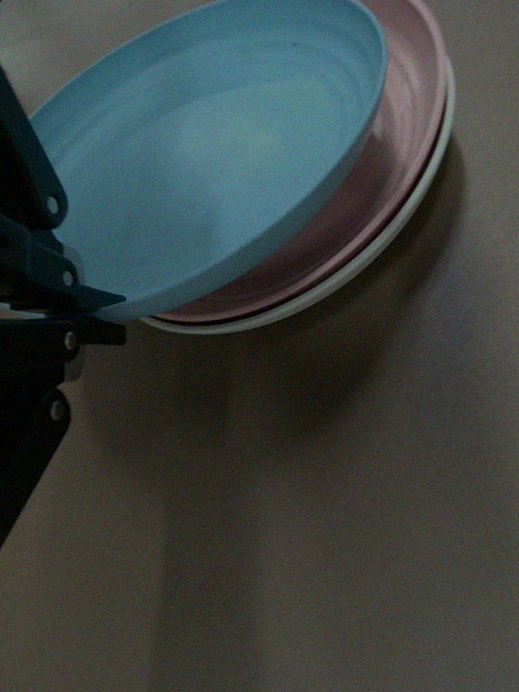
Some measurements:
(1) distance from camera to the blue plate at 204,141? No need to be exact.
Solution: 8 inches
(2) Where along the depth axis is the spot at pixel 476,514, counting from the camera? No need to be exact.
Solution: 5 inches
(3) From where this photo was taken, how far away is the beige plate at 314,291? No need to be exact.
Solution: 6 inches
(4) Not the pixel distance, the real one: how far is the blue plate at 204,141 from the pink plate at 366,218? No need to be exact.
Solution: 4 inches
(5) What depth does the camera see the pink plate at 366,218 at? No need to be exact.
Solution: 6 inches
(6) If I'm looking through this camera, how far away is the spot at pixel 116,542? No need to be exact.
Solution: 8 inches
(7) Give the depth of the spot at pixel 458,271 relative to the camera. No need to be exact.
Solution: 7 inches
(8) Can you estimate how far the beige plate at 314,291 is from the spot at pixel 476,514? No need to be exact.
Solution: 4 inches
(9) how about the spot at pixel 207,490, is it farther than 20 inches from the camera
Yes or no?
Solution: No
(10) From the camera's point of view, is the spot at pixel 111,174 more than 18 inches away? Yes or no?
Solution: No
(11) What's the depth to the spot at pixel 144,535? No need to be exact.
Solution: 8 inches
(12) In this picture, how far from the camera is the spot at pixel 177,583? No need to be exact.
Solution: 7 inches
